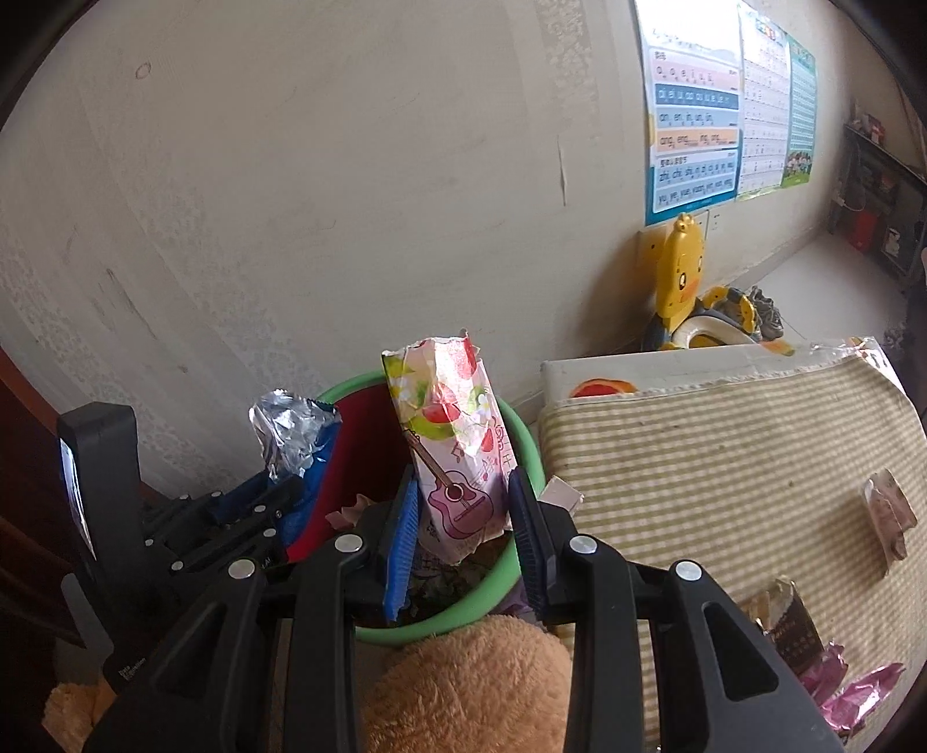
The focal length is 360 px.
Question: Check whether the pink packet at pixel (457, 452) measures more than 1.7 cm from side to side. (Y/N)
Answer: Y.

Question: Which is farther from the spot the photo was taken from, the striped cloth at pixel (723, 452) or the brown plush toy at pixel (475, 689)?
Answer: The striped cloth.

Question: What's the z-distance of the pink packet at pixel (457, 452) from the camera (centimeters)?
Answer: ~11.3 cm.

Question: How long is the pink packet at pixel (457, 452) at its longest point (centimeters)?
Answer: ~7.6 cm.

